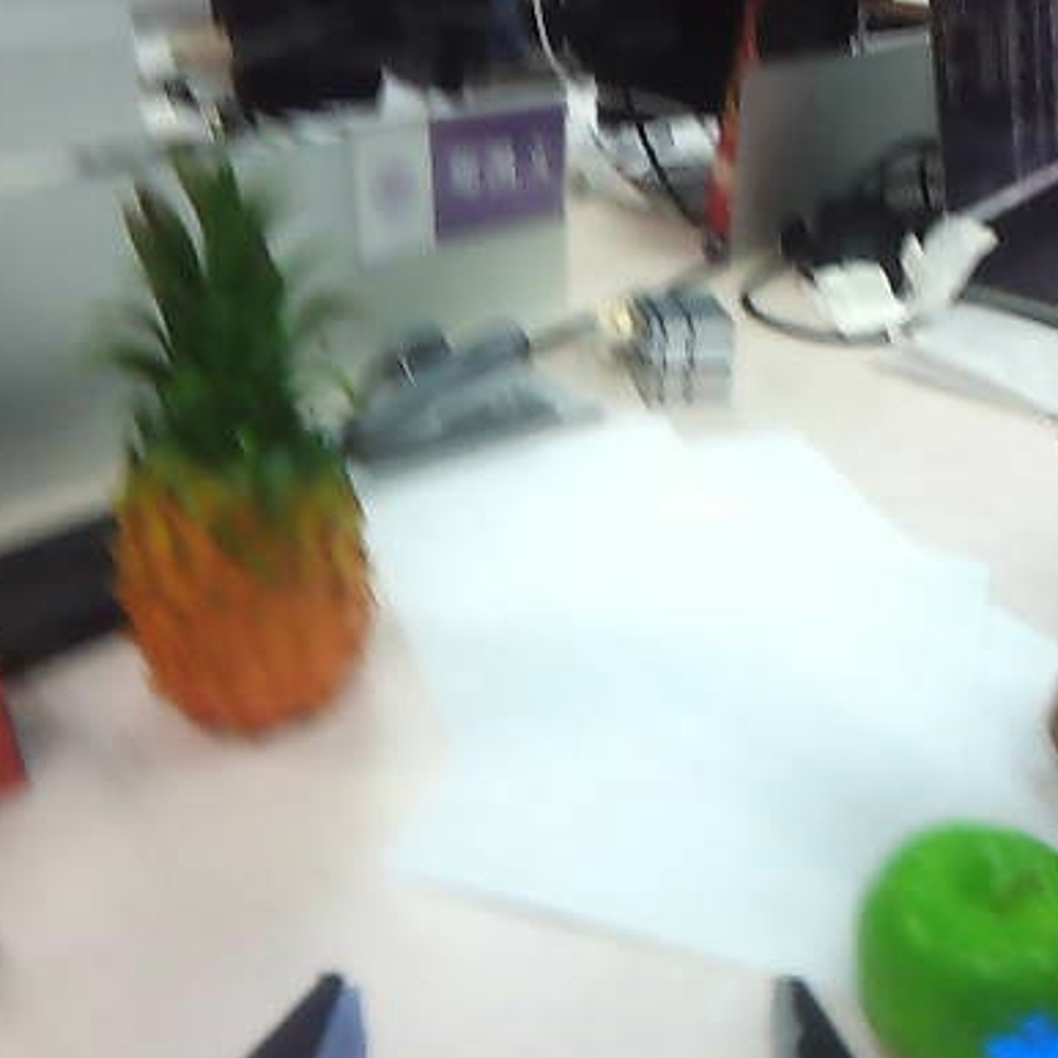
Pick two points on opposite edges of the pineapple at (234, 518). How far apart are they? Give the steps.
Physical span ≈ 22.8 cm
Opposite edges: (189, 156), (261, 727)
Span in pixels = sqrt((261 - 189)^2 + (727 - 156)^2) = 576 px
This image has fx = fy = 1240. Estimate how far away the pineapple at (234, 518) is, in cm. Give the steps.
Distance from the camera = focal length * physical span / span in pixels = 1240 * 22.8 / 576 = 49.1 cm
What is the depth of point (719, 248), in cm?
111.3
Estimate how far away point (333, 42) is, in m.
2.064
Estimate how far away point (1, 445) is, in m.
0.666
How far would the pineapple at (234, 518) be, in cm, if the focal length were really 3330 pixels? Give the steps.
Distance from the camera = focal length * physical span / span in pixels = 3330 * 22.8 / 576 = 131.8 cm
